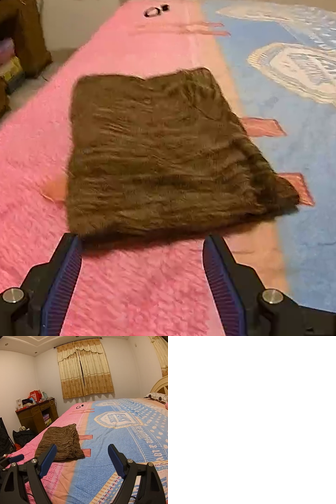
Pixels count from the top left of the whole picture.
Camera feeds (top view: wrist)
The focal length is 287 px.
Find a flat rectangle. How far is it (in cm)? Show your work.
Pixel: (166, 153)
Opposite edges: (66, 164), (255, 144)
Apparent size = sqrt((255 - 66)**2 + (164 - 144)**2) = 190 px
Actual size ~ 17.1 cm
Distance from the camera = focal length * actual size / apparent size = 287 * 17.1 / 190 = 25.8 cm
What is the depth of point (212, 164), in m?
0.25
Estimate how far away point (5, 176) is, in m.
0.28
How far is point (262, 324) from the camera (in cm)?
6.4
